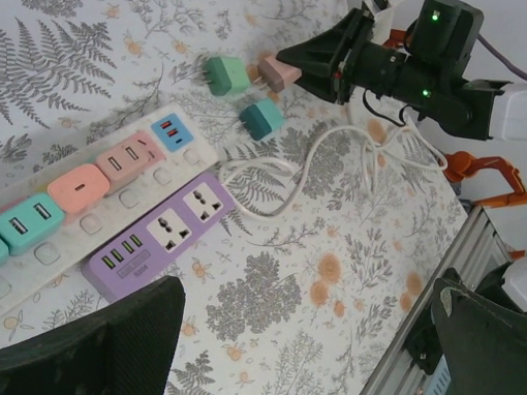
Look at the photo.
Is it untrue that the teal adapter at (262, 118) is not right of the purple power strip at (162, 244)?
yes

With focus locked on the white power strip at (85, 221), does the teal adapter at (262, 118) sit behind the focus or in front of the focus?
behind the focus

Facing the lens head-on, would the white power strip at (85, 221) be off to your left or right?
right

Ranking the objects by how close they appear to the image's bottom edge, closest first, does the white power strip at (85, 221) rank above the green adapter at (227, 74)?
yes

For someone facing the lens head-on, which arm, left or right, would have to reach across their body to touch the white power strip at (85, 221)?
left

With a dark bar growing down from the image's top, would the teal adapter at (262, 118) stay uncovered longer than the purple power strip at (162, 244)?
no

